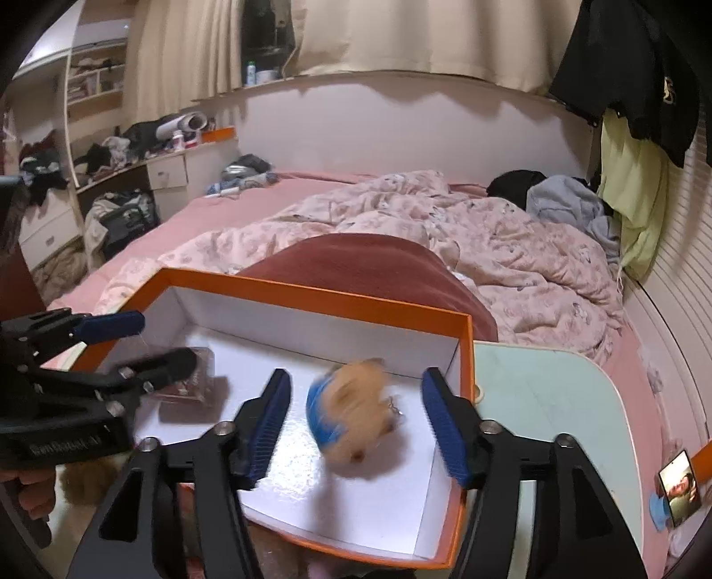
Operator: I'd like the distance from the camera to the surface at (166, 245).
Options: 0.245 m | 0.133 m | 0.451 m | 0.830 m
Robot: 0.830 m
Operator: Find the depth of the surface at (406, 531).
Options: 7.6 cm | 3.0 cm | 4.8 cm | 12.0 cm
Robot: 12.0 cm
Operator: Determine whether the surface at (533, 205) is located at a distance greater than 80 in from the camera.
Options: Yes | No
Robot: No
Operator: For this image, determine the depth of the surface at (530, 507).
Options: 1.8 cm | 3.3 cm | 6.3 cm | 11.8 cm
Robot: 11.8 cm
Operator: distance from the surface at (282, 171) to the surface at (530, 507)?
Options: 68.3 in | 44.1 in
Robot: 68.3 in
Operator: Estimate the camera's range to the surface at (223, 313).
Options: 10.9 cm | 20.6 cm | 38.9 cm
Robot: 20.6 cm
